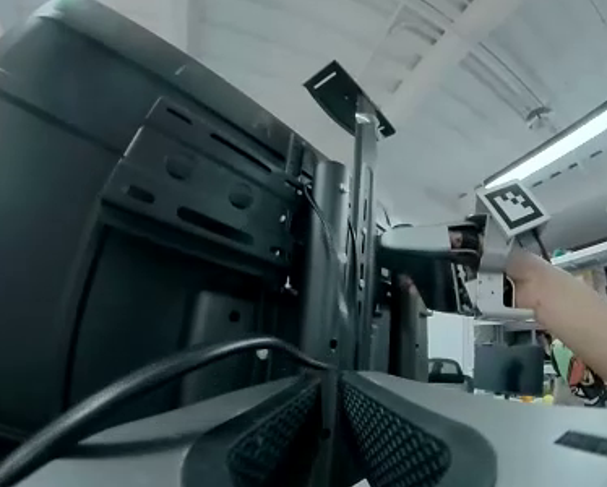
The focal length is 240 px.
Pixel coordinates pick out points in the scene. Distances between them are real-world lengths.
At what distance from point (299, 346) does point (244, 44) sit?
191.6 centimetres

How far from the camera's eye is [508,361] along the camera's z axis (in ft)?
4.905

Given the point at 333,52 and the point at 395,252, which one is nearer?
the point at 395,252

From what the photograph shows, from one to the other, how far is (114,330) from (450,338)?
8.673ft

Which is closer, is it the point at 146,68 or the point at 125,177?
the point at 125,177

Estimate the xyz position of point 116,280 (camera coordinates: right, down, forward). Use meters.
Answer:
(-0.204, 0.038, 0.236)

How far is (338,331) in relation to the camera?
24.8 cm

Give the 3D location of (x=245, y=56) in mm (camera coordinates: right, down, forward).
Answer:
(-439, -1323, 1500)

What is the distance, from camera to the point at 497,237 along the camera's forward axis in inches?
8.00

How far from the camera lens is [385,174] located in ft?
7.651

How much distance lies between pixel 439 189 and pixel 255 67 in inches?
93.44

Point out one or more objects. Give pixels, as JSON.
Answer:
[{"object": "black cable", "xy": [127, 390]}]

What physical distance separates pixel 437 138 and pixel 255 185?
228.9 centimetres

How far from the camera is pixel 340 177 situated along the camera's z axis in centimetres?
31.1

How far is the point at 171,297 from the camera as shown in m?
0.269

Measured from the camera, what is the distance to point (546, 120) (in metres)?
1.028

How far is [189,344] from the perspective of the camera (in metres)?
0.262

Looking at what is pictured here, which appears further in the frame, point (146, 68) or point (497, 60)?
point (497, 60)
